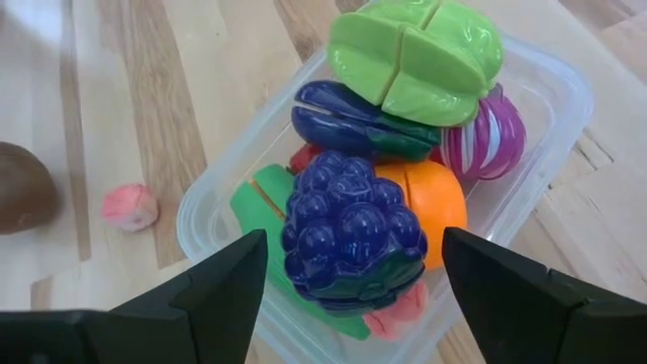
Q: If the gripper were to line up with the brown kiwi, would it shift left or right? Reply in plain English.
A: Measured against the claw, the brown kiwi lies left.
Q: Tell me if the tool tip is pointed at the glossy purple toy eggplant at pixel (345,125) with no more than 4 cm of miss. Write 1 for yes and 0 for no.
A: 1
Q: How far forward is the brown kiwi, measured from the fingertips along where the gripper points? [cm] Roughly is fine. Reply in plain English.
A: Moving straight along its axis, the tool tip reaches the level of the brown kiwi after 10 cm.
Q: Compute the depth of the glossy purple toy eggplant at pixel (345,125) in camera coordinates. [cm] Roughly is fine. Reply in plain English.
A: The glossy purple toy eggplant at pixel (345,125) has a depth from the camera of 15 cm.
